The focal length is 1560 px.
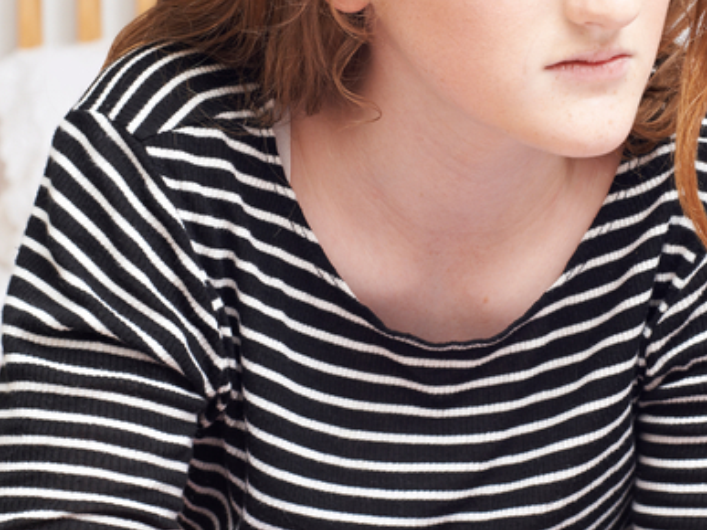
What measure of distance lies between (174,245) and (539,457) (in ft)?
0.83

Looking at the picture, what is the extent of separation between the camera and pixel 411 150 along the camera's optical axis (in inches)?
35.5

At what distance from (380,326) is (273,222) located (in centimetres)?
9

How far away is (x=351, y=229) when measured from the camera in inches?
36.4

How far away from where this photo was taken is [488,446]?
3.05ft

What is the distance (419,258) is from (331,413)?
0.10 metres

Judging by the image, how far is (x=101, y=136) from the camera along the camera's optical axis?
2.88 feet

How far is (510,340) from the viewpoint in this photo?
93 cm

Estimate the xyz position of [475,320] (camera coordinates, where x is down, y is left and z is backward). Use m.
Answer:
(0.03, -0.07, -0.93)

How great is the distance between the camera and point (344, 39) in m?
0.91

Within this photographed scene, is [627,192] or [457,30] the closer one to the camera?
[457,30]

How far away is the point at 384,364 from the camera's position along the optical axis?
0.92 metres

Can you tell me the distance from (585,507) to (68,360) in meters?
0.33

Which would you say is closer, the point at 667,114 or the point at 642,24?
the point at 642,24

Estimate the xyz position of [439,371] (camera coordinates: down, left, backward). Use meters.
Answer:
(0.06, -0.05, -0.93)

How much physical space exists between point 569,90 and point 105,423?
29 cm

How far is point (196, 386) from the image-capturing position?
2.87 ft

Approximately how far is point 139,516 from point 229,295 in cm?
14

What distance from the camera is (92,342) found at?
2.74 ft

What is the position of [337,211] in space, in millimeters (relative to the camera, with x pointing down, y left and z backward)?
(-32, 9, -925)
